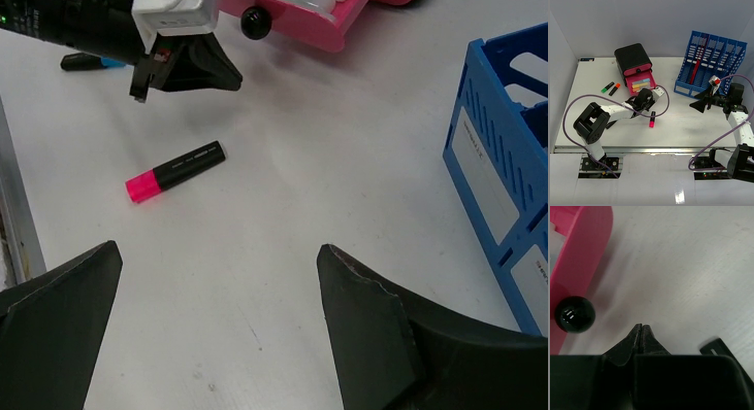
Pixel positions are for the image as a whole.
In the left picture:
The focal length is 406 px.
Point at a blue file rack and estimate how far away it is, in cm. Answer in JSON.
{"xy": [514, 162], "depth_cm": 22.1}
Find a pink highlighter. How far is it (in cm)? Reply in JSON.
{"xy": [176, 171], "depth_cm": 40.4}
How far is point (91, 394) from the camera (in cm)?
34.0
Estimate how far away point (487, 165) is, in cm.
25.6
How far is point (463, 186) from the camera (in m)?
0.31
